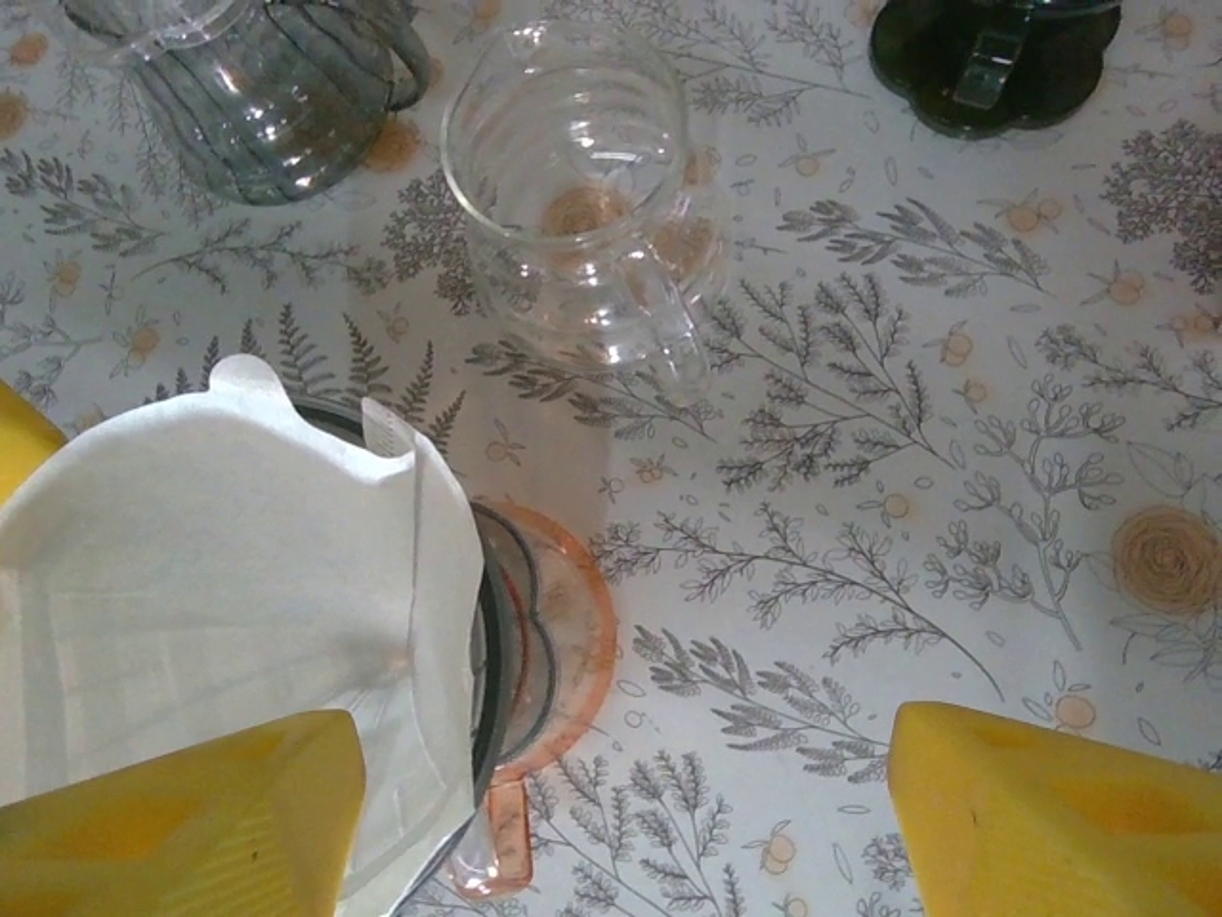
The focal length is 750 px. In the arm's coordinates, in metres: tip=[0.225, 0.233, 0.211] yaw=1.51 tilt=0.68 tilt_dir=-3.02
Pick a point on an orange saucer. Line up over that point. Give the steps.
Orange saucer: at (583, 631)
Going straight down, the gripper lands at: (697, 669)
Gap right in the image: about -0.043 m
Gap up in the image: about 0.015 m
Image right, in the arm's axes = (cos(yaw), sin(yaw)) = (cos(1.51), sin(1.51)) = (0.061, 0.998)
Image up, in the arm's axes = (-sin(yaw), cos(yaw)) = (-0.998, 0.061)
Move = gap right * image right + gap up * image up = -0.043 * (0.061, 0.998) + 0.015 * (-0.998, 0.061) = (-0.018, -0.042) m
Target = tip + move = (0.225, 0.233) + (-0.018, -0.042) = (0.207, 0.191) m
Length of the move = sqrt((-0.018)^2 + (-0.042)^2) = 0.046 m
Lined up already (within 0.02 m)? 0.046 >= 0.02, so no
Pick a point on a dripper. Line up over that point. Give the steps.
Dripper: at (489, 660)
Going straight down, the gripper lands at: (697, 669)
Gap right in the image: about -0.030 m
Gap up in the image: about 0.009 m
Image right, in the arm's axes = (cos(yaw), sin(yaw)) = (cos(1.51), sin(1.51)) = (0.061, 0.998)
Image up, in the arm's axes = (-sin(yaw), cos(yaw)) = (-0.998, 0.061)
Move = gap right * image right + gap up * image up = -0.030 * (0.061, 0.998) + 0.009 * (-0.998, 0.061) = (-0.011, -0.029) m
Target = tip + move = (0.225, 0.233) + (-0.011, -0.029) = (0.214, 0.204) m
Length of the move = sqrt((-0.011)^2 + (-0.029)^2) = 0.031 m
Lined up already (within 0.02 m)? 0.031 >= 0.02, so no
